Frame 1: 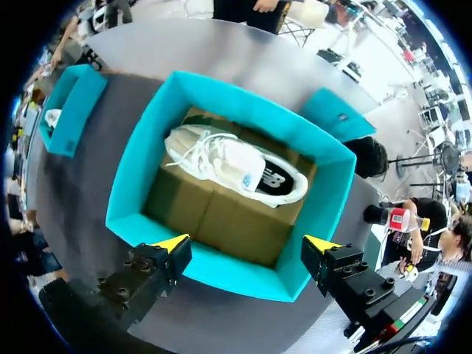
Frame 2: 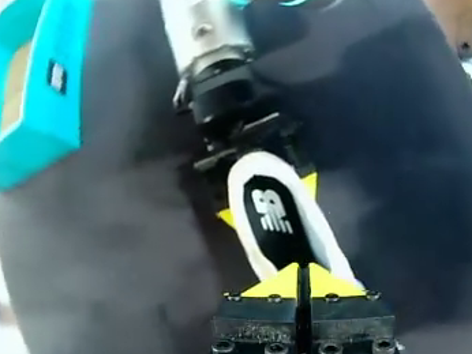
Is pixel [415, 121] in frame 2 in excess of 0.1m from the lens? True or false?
true
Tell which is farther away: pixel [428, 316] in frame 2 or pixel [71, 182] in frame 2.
Of the pair pixel [428, 316] in frame 2 and pixel [71, 182] in frame 2, the one farther out is pixel [71, 182] in frame 2.
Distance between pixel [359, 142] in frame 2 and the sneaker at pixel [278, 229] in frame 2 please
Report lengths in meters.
The estimated distance from the sneaker at pixel [278, 229] in frame 2 to pixel [359, 142] in frame 2 is 0.158m.
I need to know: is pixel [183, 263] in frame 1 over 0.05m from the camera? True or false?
true
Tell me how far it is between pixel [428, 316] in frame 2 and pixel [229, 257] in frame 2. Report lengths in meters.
The vector from pixel [428, 316] in frame 2 to pixel [229, 257] in frame 2 has a length of 0.283m.
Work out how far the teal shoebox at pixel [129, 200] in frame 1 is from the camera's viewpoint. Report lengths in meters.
The estimated depth of the teal shoebox at pixel [129, 200] in frame 1 from the camera is 0.240m.
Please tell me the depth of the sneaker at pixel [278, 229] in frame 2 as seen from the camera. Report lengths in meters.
The sneaker at pixel [278, 229] in frame 2 appears at a camera distance of 0.321m.
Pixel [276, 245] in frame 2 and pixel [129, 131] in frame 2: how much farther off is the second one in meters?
Relative to the camera, pixel [129, 131] in frame 2 is deeper than pixel [276, 245] in frame 2 by 0.112m.
